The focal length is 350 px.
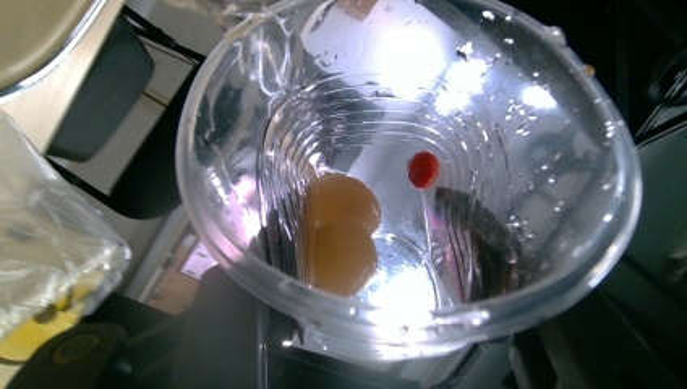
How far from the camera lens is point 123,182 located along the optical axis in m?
0.89

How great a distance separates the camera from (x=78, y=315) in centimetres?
27.2

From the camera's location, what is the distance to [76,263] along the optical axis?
0.822 ft

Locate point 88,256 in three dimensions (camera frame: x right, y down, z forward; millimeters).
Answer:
(-185, 46, 254)

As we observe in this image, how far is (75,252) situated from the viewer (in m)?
0.25

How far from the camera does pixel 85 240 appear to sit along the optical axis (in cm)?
25.3

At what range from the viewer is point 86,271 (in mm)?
256

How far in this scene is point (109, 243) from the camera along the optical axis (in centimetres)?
26.1

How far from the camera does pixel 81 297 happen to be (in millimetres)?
266
